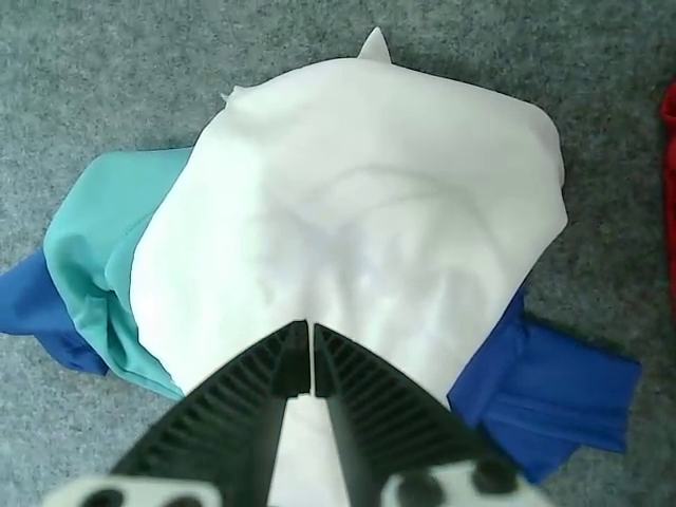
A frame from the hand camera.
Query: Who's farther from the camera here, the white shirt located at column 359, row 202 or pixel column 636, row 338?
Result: pixel column 636, row 338
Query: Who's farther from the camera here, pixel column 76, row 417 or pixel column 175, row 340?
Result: pixel column 76, row 417
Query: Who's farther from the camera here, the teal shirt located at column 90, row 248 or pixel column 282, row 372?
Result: teal shirt located at column 90, row 248
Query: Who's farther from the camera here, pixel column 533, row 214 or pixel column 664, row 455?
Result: pixel column 664, row 455
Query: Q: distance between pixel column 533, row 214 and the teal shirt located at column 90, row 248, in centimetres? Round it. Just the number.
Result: 21
